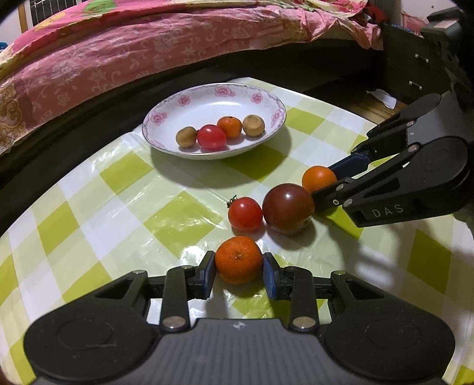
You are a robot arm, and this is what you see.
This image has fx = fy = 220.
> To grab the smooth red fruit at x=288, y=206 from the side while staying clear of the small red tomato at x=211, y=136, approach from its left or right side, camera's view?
right
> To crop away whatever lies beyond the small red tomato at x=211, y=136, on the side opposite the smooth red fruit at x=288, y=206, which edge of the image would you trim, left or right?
left
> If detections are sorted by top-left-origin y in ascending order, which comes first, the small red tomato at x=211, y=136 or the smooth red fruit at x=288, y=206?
the small red tomato
